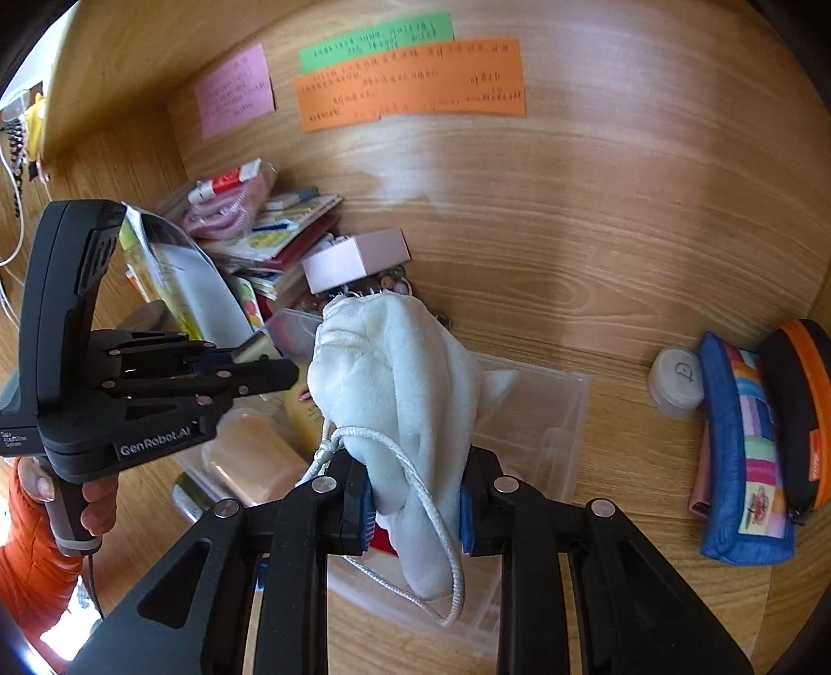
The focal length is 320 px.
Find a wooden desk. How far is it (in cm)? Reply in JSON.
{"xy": [572, 250], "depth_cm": 23.4}
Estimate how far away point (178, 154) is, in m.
0.324
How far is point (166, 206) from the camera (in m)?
0.290
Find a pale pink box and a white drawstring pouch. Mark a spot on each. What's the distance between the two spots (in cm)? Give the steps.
Pale pink box: pixel (359, 260), depth ≈ 24.7 cm
White drawstring pouch: pixel (395, 395), depth ≈ 9.1 cm
Difference across the image ≈ 9.0 cm
Depth difference = 24.7 - 9.1 = 15.6 cm
Distance = sqrt(difference across the image^2 + depth difference^2) = sqrt(9.0^2 + 15.6^2) = 18.0 cm
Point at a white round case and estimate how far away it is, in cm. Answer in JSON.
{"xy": [675, 382], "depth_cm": 20.9}
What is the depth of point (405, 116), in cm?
21.3
